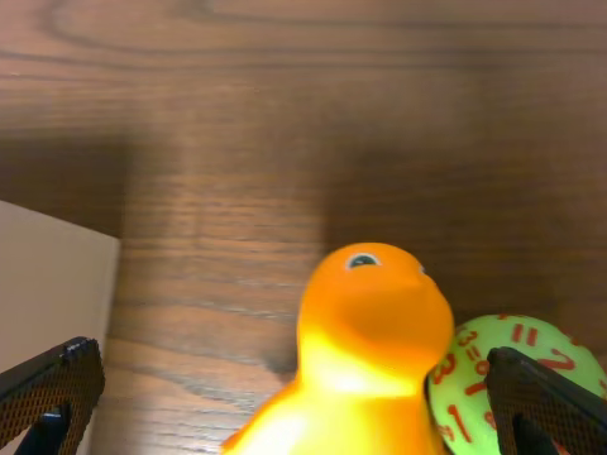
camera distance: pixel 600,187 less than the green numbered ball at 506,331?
no
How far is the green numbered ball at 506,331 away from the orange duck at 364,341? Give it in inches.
2.2 inches
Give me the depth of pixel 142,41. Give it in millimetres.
266 millimetres
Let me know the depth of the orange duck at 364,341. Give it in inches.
5.9 inches
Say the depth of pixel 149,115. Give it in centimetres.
25.2 centimetres
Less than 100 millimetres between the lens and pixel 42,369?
yes
